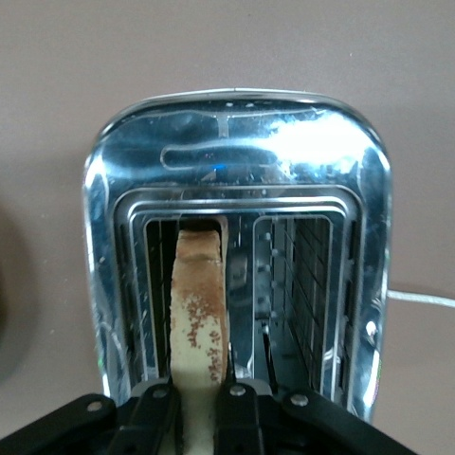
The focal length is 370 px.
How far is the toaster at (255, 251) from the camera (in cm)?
18.0
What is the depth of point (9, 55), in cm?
32.2
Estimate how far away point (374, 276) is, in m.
0.184
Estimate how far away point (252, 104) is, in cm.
16.3
